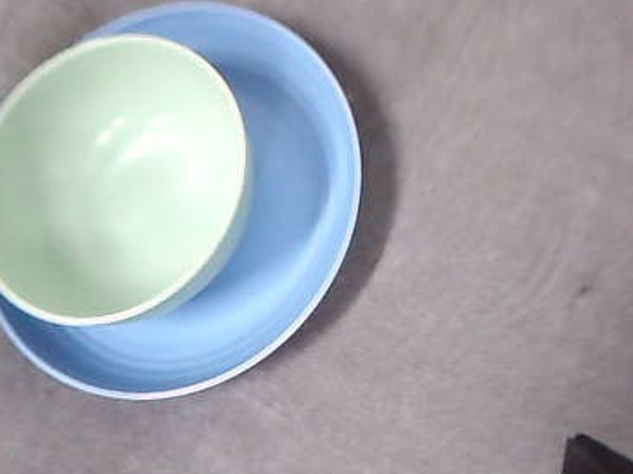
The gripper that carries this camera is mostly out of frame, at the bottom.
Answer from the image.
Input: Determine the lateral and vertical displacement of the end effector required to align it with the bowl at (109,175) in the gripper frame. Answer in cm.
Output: 8.8 cm to the left, then 2.7 cm down.
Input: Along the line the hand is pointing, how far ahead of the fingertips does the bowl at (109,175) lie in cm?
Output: Approx. 29.6 cm.
